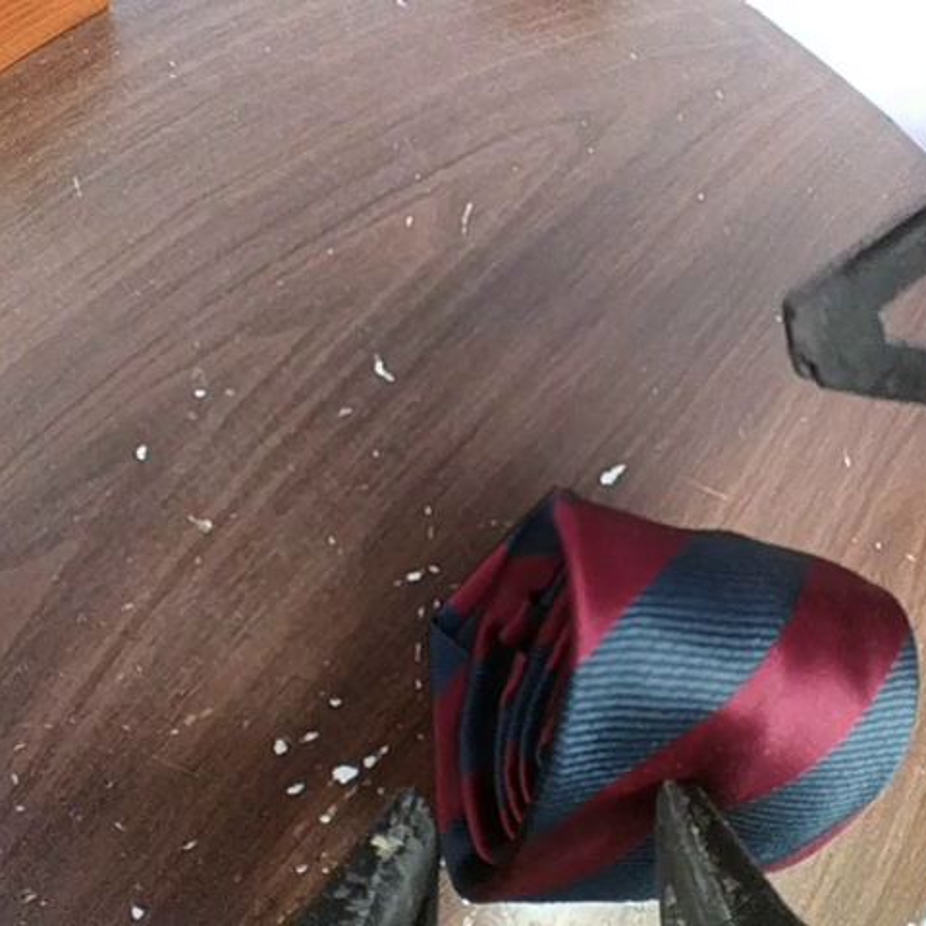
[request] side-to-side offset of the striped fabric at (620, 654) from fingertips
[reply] It comes to 0.010 metres right.
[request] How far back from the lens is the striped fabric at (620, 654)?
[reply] I'd estimate 0.084 metres.
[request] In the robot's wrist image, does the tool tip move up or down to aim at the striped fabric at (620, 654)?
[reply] That's a move up.
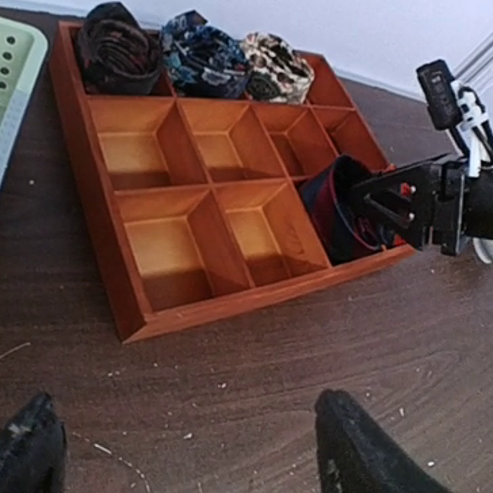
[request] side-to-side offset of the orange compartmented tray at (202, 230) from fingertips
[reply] It comes to 0.008 metres right.
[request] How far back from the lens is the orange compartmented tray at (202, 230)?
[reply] I'd estimate 0.357 metres.
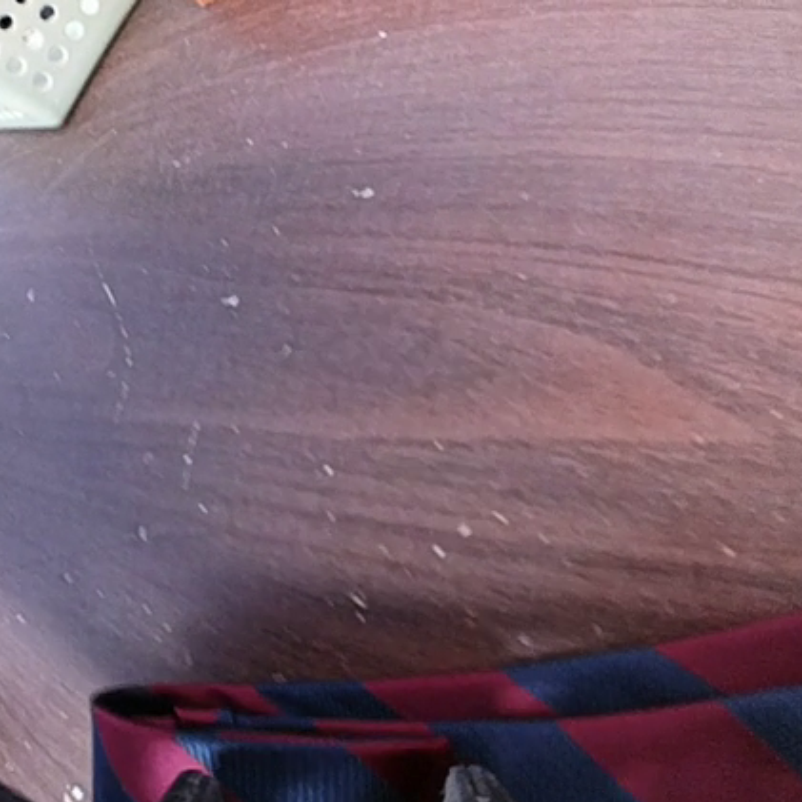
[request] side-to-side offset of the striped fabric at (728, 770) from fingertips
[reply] It comes to 0.064 metres right.
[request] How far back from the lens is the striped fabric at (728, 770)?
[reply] I'd estimate 0.081 metres.
